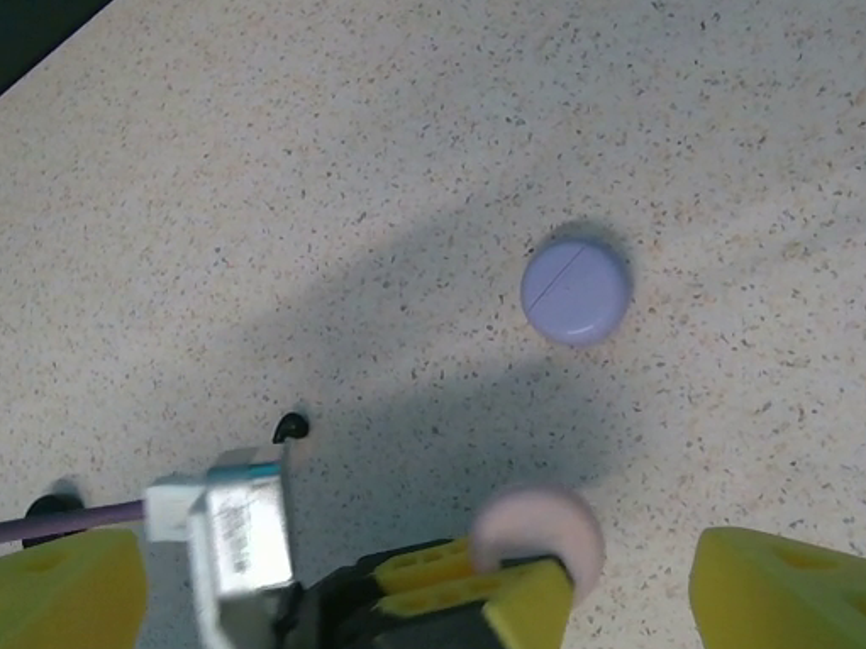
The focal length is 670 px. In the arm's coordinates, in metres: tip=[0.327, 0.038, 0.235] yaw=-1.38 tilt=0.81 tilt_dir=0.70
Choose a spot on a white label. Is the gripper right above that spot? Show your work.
White label: pixel (239, 524)
Spot straight below the gripper: (651, 493)
Offset right in the image ≈ -0.100 m
Offset up in the image ≈ -0.004 m
Image right, in the arm's axes = (cos(yaw), sin(yaw)) = (cos(-1.38), sin(-1.38)) = (0.190, -0.982)
Image up, in the arm's axes = (-sin(yaw), cos(yaw)) = (0.982, 0.190)
Move = offset right × image right + offset up × image up = -0.100 × (0.190, -0.982) + (-0.004) × (0.982, 0.190) = (-0.023, 0.097) m
Goal = tip + move = (0.327, 0.038) + (-0.023, 0.097) = (0.304, 0.135) m
Distance to move = √((-0.023)² + 0.097²) = 0.100 m
Lined up (within 0.02 m)? 0.100 ≥ 0.02, so no
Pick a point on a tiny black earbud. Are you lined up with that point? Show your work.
Tiny black earbud: pixel (290, 427)
Spot straight below the gripper: (651, 493)
Offset right in the image ≈ -0.185 m
Offset up in the image ≈ 0.034 m
Image right, in the arm's axes = (cos(yaw), sin(yaw)) = (cos(-1.38), sin(-1.38)) = (0.190, -0.982)
Image up, in the arm's axes = (-sin(yaw), cos(yaw)) = (0.982, 0.190)
Move = offset right × image right + offset up × image up = -0.185 × (0.190, -0.982) + 0.034 × (0.982, 0.190) = (-0.002, 0.188) m
Goal = tip + move = (0.327, 0.038) + (-0.002, 0.188) = (0.325, 0.226) m
Distance to move = √((-0.002)² + 0.188²) = 0.188 m
Lined up (within 0.02 m)? 0.188 ≥ 0.02, so no
